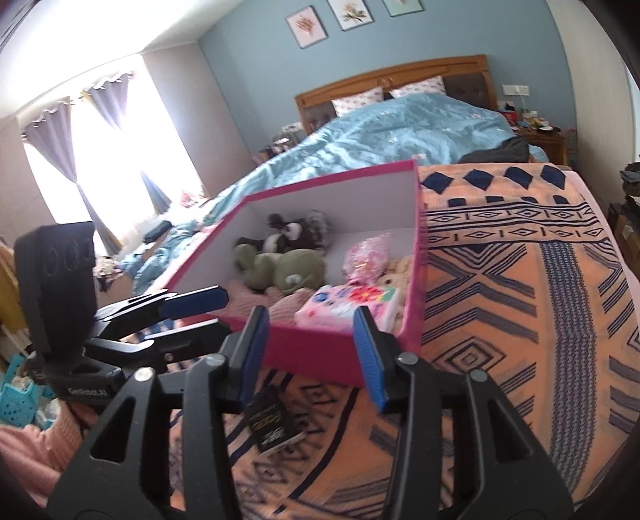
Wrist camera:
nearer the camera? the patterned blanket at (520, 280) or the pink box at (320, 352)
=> the pink box
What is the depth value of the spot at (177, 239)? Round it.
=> ~1.1m
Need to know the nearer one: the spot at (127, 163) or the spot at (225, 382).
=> the spot at (225, 382)
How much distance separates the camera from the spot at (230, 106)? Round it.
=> ~2.5m
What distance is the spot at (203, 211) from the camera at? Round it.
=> ~1.3m
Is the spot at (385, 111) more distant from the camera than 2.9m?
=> no
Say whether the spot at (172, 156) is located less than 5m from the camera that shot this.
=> yes
